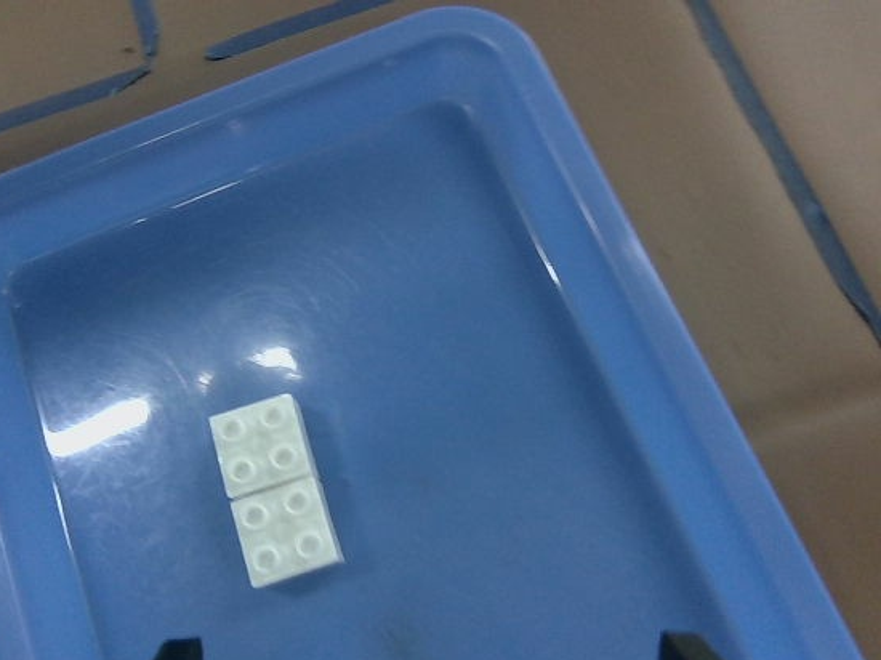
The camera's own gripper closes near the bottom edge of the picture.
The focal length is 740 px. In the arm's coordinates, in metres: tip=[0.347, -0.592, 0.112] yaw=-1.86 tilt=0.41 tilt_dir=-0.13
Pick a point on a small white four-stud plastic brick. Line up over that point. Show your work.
Small white four-stud plastic brick: pixel (266, 463)
Spot straight below the gripper: (430, 644)
Gap right in the picture ~ -0.057 m
Gap up in the picture ~ 0.063 m
Picture right, in the arm's axes = (cos(yaw), sin(yaw)) = (cos(-1.86), sin(-1.86)) = (-0.285, -0.958)
Picture up, in the arm's axes = (-sin(yaw), cos(yaw)) = (0.958, -0.285)
Move = gap right * picture right + gap up * picture up = -0.057 * (-0.285, -0.958) + 0.063 * (0.958, -0.285) = (0.077, 0.037) m
Goal = tip + move = (0.347, -0.592) + (0.077, 0.037) = (0.424, -0.555) m
Distance to move = sqrt(0.077**2 + 0.037**2) = 0.085 m
Lined up before the move (within 0.02 m)? 0.085 >= 0.02, so no
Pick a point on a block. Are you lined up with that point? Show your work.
Block: pixel (284, 524)
Spot straight below the gripper: (430, 644)
Gap right in the picture ~ -0.051 m
Gap up in the picture ~ 0.041 m
Picture right, in the arm's axes = (cos(yaw), sin(yaw)) = (cos(-1.86), sin(-1.86)) = (-0.285, -0.958)
Picture up, in the arm's axes = (-sin(yaw), cos(yaw)) = (0.958, -0.285)
Move = gap right * picture right + gap up * picture up = -0.051 * (-0.285, -0.958) + 0.041 * (0.958, -0.285) = (0.054, 0.037) m
Goal = tip + move = (0.347, -0.592) + (0.054, 0.037) = (0.401, -0.555) m
Distance to move = sqrt(0.054**2 + 0.037**2) = 0.065 m
Lined up (within 0.02 m)? 0.065 >= 0.02, so no
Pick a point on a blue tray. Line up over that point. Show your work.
Blue tray: pixel (377, 231)
Spot straight below the gripper: (430, 644)
Gap right in the picture ~ -0.016 m
Gap up in the picture ~ 0.164 m
Picture right, in the arm's axes = (cos(yaw), sin(yaw)) = (cos(-1.86), sin(-1.86)) = (-0.285, -0.958)
Picture up, in the arm's axes = (-sin(yaw), cos(yaw)) = (0.958, -0.285)
Move = gap right * picture right + gap up * picture up = -0.016 * (-0.285, -0.958) + 0.164 * (0.958, -0.285) = (0.162, -0.031) m
Goal = tip + move = (0.347, -0.592) + (0.162, -0.031) = (0.509, -0.623) m
Distance to move = sqrt(0.162**2 + (-0.031)**2) = 0.165 m
Lined up before the move (within 0.02 m)? 0.165 >= 0.02, so no
